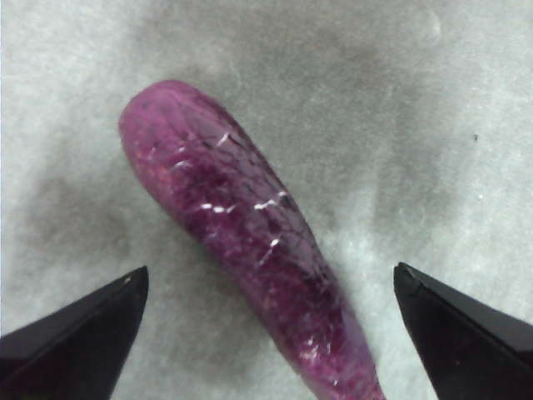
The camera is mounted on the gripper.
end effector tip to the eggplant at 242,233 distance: 22 mm.
